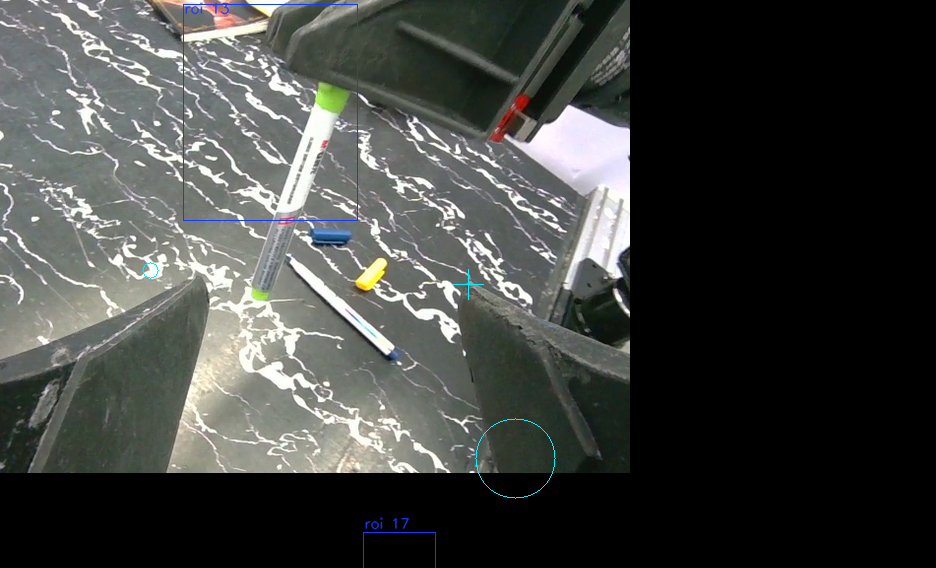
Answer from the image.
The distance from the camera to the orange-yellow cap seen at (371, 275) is forty-one centimetres.
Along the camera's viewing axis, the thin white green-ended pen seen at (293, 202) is seventeen centimetres out.
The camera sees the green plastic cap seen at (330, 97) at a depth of fifteen centimetres.
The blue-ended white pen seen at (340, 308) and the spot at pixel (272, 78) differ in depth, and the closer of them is the blue-ended white pen seen at (340, 308).
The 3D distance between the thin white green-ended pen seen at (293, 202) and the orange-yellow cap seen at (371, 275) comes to twenty-five centimetres.
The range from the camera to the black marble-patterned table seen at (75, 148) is forty centimetres.
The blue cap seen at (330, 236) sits forty-three centimetres from the camera.
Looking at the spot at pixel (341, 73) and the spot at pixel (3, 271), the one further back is the spot at pixel (3, 271).
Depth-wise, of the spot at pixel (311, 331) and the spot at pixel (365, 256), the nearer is the spot at pixel (311, 331).
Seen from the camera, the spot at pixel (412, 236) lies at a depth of forty-seven centimetres.
